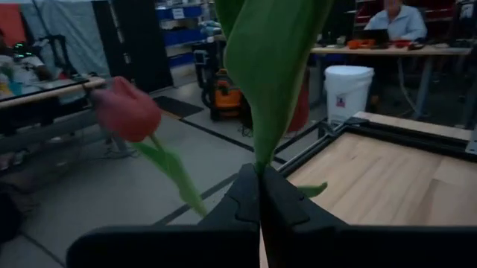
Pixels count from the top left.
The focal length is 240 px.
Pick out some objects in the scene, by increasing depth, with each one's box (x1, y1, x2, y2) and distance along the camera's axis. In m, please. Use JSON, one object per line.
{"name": "white plastic bucket", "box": [325, 66, 374, 124], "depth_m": 2.311}
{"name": "black laptop", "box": [355, 29, 390, 45], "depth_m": 2.460}
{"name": "orange vacuum cleaner", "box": [204, 69, 242, 121], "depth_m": 2.961}
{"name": "blue storage bin", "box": [179, 29, 206, 43], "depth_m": 5.066}

